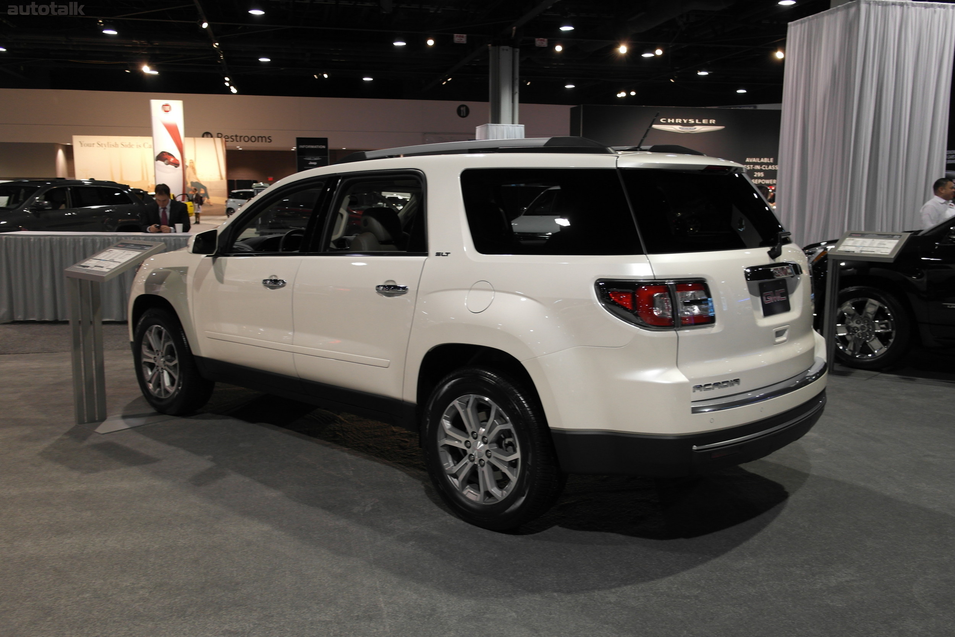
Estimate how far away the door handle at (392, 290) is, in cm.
407.3
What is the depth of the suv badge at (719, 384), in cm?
330.1
